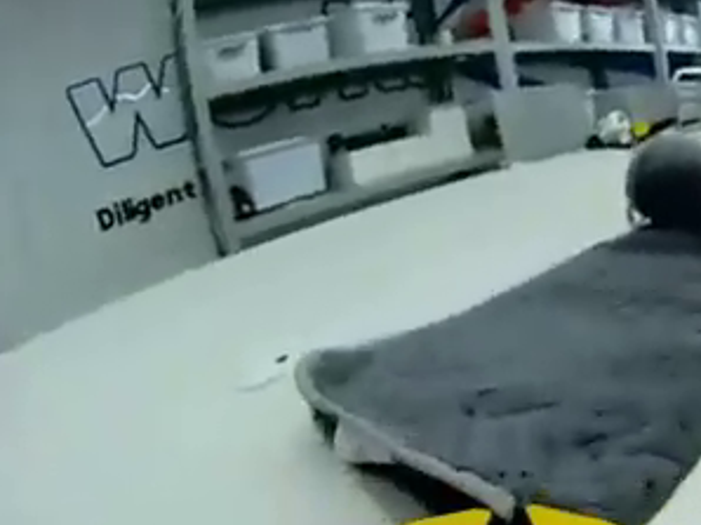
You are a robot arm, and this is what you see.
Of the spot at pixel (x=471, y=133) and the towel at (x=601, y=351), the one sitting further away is the spot at pixel (x=471, y=133).
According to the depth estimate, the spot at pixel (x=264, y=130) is 2552 millimetres from the camera.
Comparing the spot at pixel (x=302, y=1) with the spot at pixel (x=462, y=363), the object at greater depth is the spot at pixel (x=302, y=1).
